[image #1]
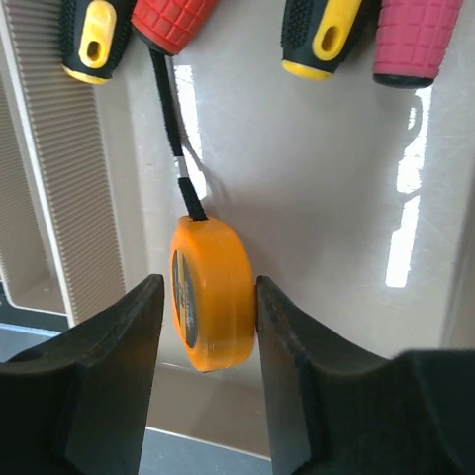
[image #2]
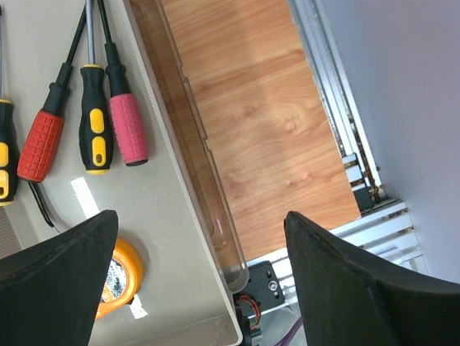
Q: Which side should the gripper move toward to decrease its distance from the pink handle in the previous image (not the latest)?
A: right
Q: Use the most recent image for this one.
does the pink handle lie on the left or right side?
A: left
